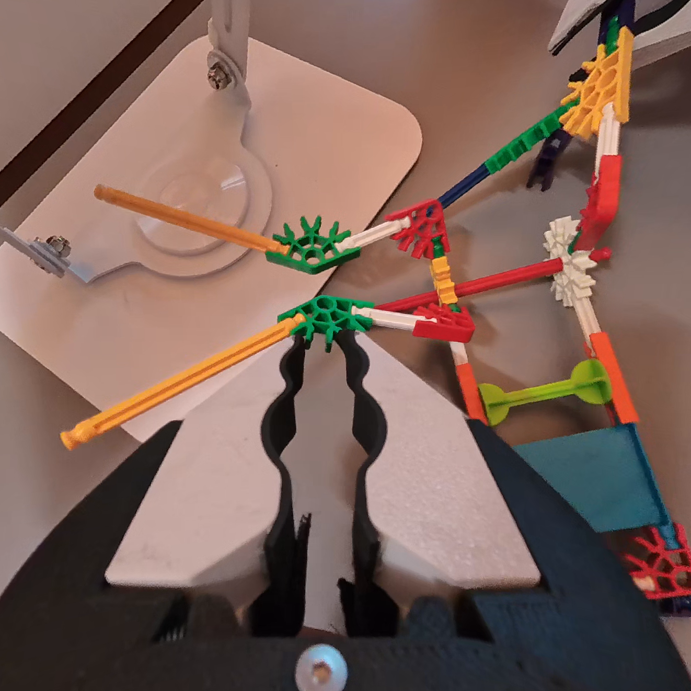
- Work out whether pixel column 188, row 25 or pixel column 171, row 599 is the more distant one. Answer in JSON.
- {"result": "pixel column 188, row 25"}
- What distance is there between pixel column 171, row 599 and pixel column 25, row 258 in centimetres? Answer in JSON.
- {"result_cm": 24.5}
- What's the z-distance of pixel column 437, row 16 from the camera in centimetres? Answer in JSON.
- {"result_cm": 27.6}
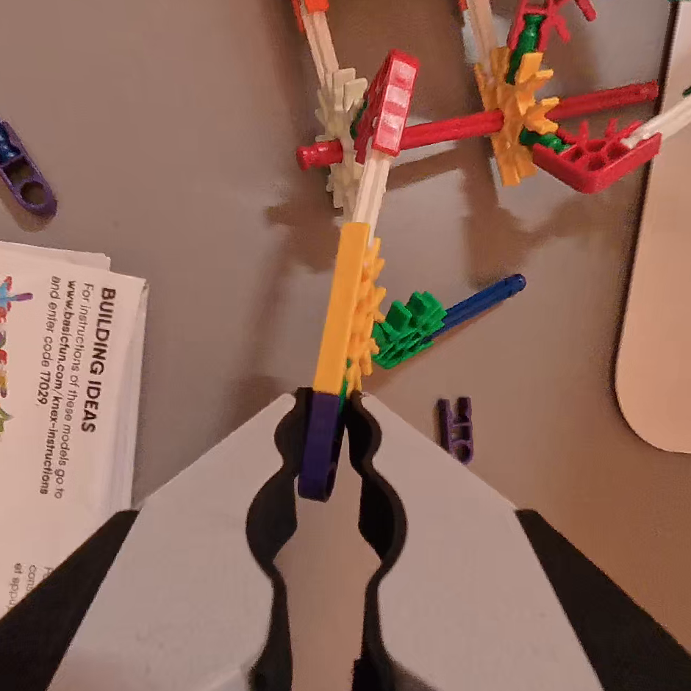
- Work out whether pixel column 680, row 262 or pixel column 96, row 14 is the more distant one. Answer in JSON.
- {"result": "pixel column 680, row 262"}
- What distance is there between pixel column 494, row 378 and pixel column 385, row 286 in centimetres? Answer in JSON.
- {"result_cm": 5.0}
- What's the z-distance of pixel column 494, row 378 from the camera in centimetres? Answer in JSON.
- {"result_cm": 21.0}
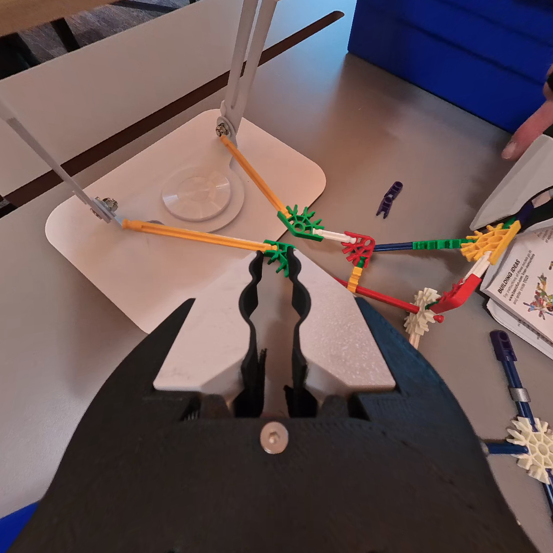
- Work out whether pixel column 123, row 396 or pixel column 200, row 5 is the more distant one. Answer in JSON.
- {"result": "pixel column 200, row 5"}
- What distance is there between pixel column 149, row 126 and pixel column 211, row 143 in centimetres? Answer in JSON.
- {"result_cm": 7.7}
- What's the z-distance of pixel column 379, row 118 from the camera in centimetres? Answer in JSON.
- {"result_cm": 28.8}
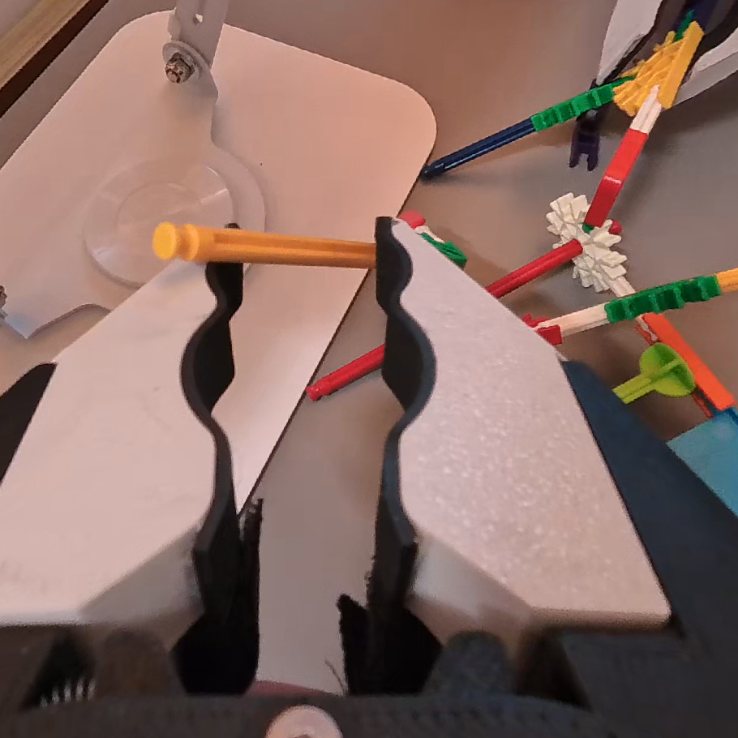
- Work out whether pixel column 418, row 285 or pixel column 460, row 166 is the more distant one. Answer in JSON.
- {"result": "pixel column 460, row 166"}
- What distance is there between pixel column 66, row 682 and pixel column 246, row 101 in centimetres? Answer in JSON.
- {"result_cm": 27.1}
- What's the z-distance of pixel column 66, row 682 from the camera in centimetres? Answer in JSON.
- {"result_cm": 6.4}
